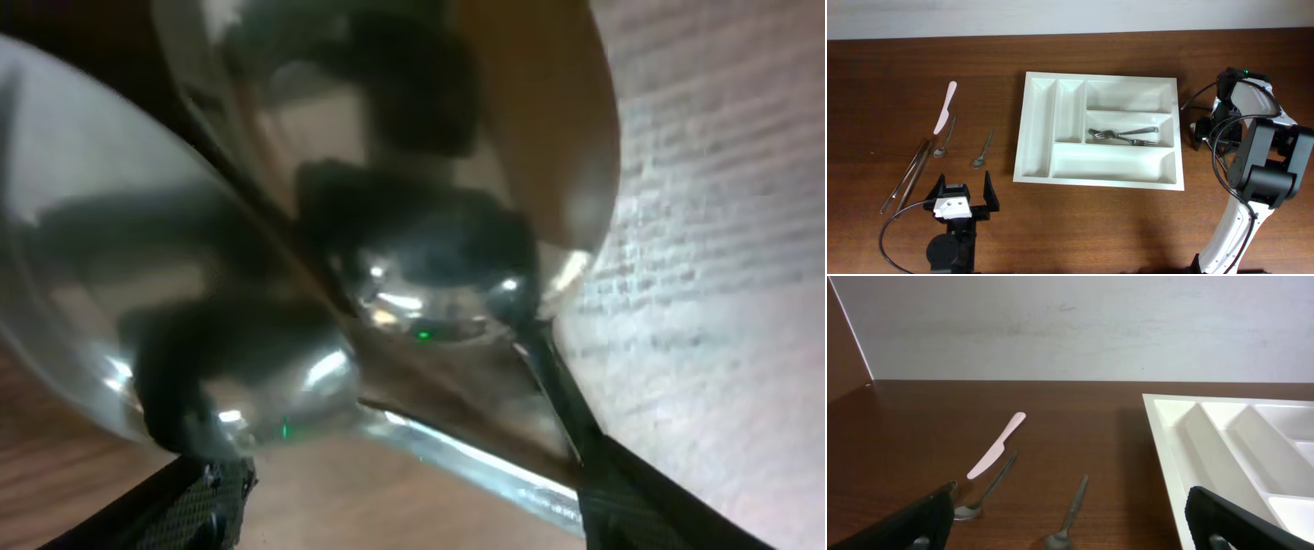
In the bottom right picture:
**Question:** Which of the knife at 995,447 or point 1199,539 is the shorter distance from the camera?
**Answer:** The nearer one is point 1199,539.

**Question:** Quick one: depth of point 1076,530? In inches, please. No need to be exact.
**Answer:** It's 10in away.

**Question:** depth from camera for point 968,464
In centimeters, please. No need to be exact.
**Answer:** It's 36cm away.

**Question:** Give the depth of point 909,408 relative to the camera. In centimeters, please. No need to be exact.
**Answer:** 51cm, roughly.

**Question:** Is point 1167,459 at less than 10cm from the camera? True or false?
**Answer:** false

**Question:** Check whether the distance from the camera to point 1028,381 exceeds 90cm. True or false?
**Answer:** false

